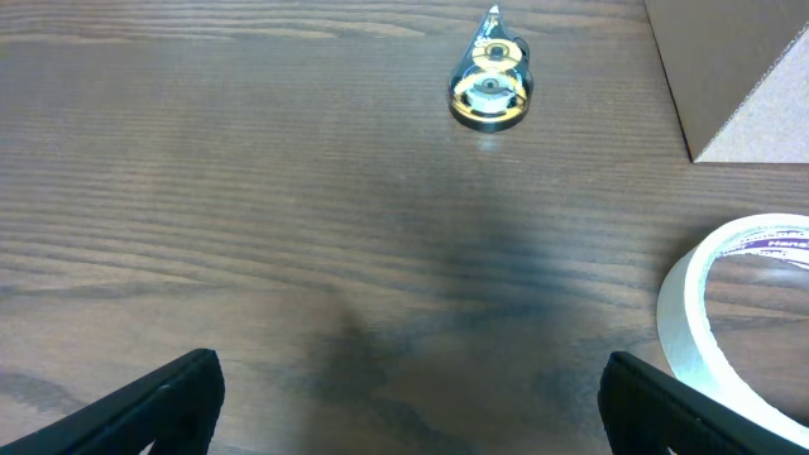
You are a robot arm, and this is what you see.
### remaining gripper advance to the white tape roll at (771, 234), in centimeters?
Around 7.8 cm

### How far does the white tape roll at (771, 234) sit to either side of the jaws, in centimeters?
Right: 15.0 cm

